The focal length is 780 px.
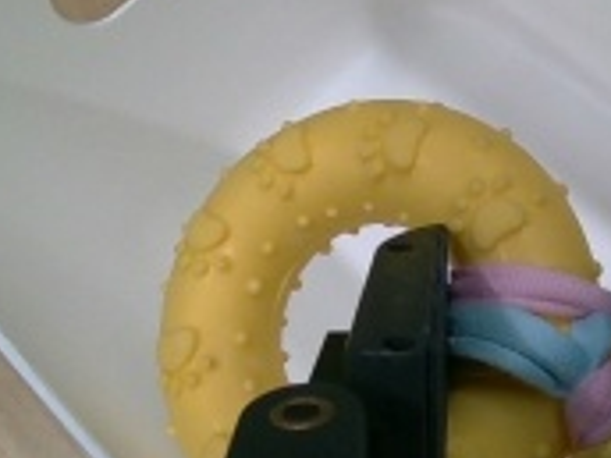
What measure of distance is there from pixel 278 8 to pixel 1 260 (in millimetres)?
140

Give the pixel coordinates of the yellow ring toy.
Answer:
(332, 257)

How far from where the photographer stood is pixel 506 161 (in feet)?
0.34

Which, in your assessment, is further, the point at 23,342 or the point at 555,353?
the point at 23,342

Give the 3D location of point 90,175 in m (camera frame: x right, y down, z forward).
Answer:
(-0.062, -0.016, 0.253)

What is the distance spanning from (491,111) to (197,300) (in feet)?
0.65

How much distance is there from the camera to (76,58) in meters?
0.23

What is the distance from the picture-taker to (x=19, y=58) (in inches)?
8.66

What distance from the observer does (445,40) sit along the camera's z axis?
294 mm

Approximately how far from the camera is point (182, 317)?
0.358 feet

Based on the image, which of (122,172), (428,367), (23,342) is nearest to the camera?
(428,367)

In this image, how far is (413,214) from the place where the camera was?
0.362 ft

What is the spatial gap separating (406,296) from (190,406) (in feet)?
0.12

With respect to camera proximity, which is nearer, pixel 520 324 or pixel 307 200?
pixel 520 324

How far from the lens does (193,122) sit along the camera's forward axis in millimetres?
278

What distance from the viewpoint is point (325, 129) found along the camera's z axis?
11.2 cm

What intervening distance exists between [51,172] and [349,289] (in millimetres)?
100

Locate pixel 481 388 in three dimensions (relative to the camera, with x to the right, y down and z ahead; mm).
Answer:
(22, 20, 94)
